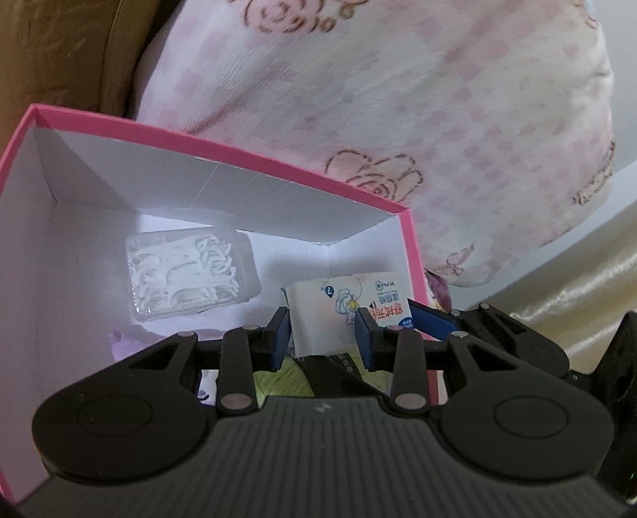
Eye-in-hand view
Q: Calculate the distance from the spot at pixel 139,183 to the spot at pixel 335,193. Report lengths in inches.
A: 5.3 in
Q: Give me the range from the camera to the spot at pixel 575,244. Report lengths in inches.
A: 22.2 in
Q: The spot at pixel 335,193 and the spot at pixel 223,35: which one is nearer to the camera?
A: the spot at pixel 223,35
Q: Could you estimate how far the spot at pixel 459,139 is from the camera? Report lengths in inches.
A: 8.1 in
Q: Range to the spot at pixel 139,183? Report lengths in inches.
A: 6.4 in
Q: Estimate depth: the spot at pixel 137,114. Report lengths in inches.
A: 6.5 in
Q: Determine whether the spot at pixel 67,198 is located at a distance greater than 4 in from the camera. True or false?
A: true
